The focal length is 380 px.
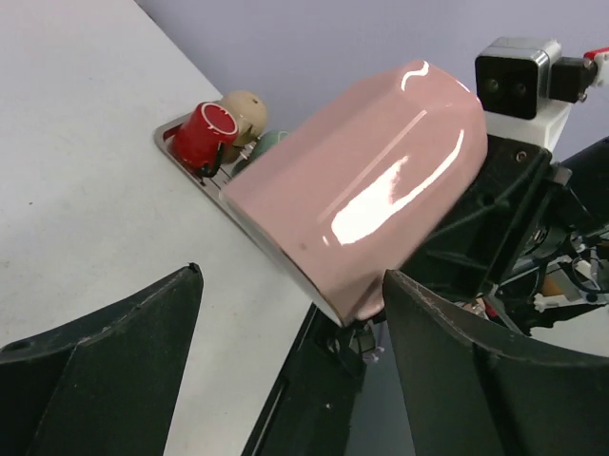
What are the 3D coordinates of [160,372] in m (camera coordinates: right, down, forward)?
(-0.042, 0.041, 0.109)

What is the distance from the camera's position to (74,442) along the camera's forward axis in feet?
0.239

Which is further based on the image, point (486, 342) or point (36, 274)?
point (36, 274)

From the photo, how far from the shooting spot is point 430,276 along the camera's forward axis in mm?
223

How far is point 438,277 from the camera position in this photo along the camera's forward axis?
227 mm

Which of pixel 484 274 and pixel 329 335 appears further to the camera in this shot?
pixel 329 335

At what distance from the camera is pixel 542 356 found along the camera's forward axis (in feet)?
0.212

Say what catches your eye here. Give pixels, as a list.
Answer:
- metal tray [213, 189]

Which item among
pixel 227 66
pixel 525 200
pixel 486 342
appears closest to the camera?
pixel 486 342

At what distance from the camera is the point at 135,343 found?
0.308 ft

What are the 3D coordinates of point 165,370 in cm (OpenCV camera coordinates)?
(-4.2, 4.2, 11.3)

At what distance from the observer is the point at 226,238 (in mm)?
625

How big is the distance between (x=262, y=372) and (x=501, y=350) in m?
0.509

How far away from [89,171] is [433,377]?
545 mm

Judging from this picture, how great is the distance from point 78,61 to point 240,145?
12.01 inches

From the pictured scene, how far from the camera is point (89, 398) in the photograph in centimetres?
7.4

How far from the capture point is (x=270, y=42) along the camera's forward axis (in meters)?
0.797

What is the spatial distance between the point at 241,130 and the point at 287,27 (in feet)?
0.827
